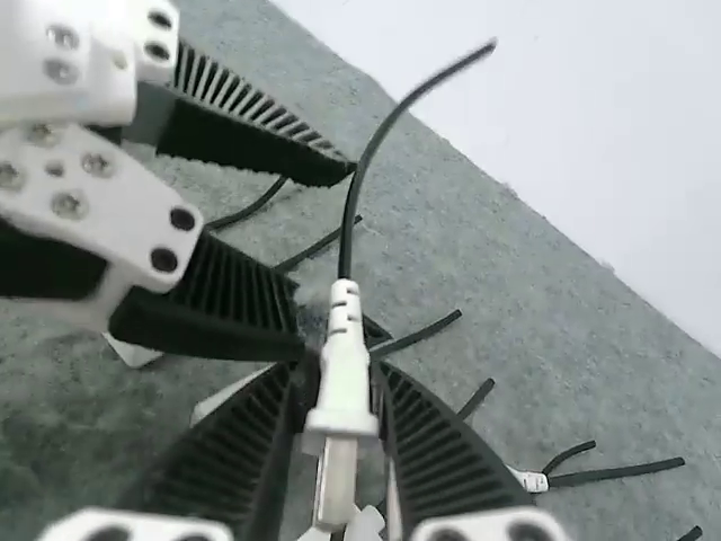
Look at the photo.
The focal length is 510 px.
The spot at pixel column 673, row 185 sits 425 mm from the camera.
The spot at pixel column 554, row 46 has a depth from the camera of 434 mm.
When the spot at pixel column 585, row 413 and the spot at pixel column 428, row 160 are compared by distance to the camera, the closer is the spot at pixel column 585, row 413.
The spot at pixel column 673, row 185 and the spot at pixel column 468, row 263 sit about 186 mm from each other.
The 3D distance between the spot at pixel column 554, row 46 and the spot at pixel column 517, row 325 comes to 242 mm.
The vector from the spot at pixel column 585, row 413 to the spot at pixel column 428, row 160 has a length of 264 mm.
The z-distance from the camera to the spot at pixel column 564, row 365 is 372 mm.
